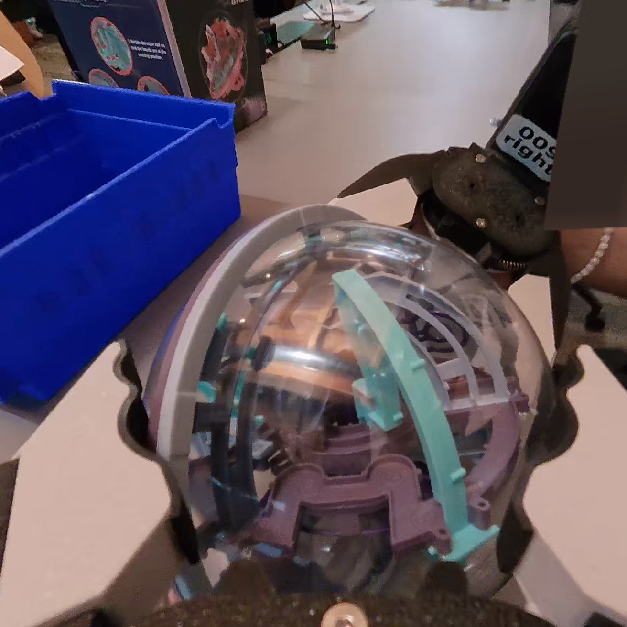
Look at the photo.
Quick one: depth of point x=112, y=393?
Maybe 0.100 metres.
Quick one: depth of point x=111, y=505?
Maybe 0.069 metres.
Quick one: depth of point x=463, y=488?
Maybe 0.094 metres.
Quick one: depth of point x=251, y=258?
Maybe 0.124 metres.
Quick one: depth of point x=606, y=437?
Maybe 0.076 metres.
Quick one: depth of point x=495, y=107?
Maybe 0.669 metres.
